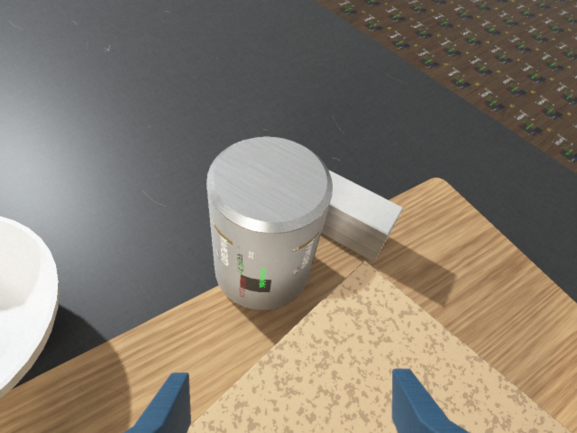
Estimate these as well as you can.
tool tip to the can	4.1 inches
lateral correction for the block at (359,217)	Right
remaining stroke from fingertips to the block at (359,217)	7.2 inches
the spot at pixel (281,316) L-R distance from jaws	0.2 inches to the left
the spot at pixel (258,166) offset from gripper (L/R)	0.7 inches to the left
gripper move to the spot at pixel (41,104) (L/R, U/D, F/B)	9.8 inches to the left, 5.6 inches up, 11.7 inches forward
